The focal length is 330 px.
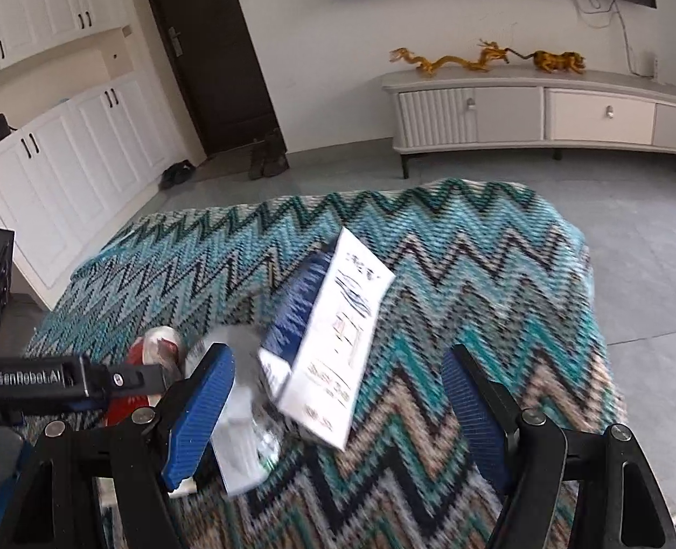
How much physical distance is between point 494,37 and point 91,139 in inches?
88.18

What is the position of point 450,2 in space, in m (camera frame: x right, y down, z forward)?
(0.461, -1.104, 0.959)

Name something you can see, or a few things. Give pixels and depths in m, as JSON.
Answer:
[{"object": "blue-and-white carton", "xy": [332, 332], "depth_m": 0.176}]

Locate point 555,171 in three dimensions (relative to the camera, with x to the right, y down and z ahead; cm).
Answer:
(90.1, -41.5, 111.2)

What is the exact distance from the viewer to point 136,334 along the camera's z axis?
26.4 centimetres

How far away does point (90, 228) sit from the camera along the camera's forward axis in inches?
62.20

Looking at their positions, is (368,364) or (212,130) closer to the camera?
(368,364)

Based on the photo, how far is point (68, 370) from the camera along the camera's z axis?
110mm

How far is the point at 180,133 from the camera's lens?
2.162 metres

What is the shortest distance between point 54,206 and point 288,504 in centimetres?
200.3

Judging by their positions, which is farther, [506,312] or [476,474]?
[506,312]

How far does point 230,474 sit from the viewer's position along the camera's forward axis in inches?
5.26

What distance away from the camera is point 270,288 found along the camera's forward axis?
0.271 m

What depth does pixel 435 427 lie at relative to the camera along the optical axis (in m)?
0.154

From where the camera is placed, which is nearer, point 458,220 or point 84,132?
point 458,220

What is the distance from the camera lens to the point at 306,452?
0.161m

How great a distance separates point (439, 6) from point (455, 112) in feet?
1.643

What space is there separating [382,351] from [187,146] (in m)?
2.585
